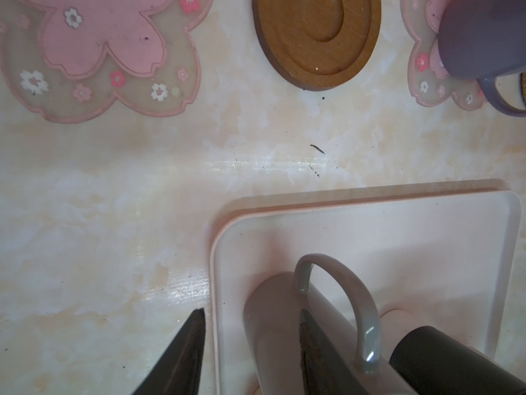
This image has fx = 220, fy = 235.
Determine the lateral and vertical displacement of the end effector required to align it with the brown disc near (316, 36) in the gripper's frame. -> Right: 5.3cm / up: 11.4cm
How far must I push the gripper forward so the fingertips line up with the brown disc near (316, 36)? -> 15.4cm
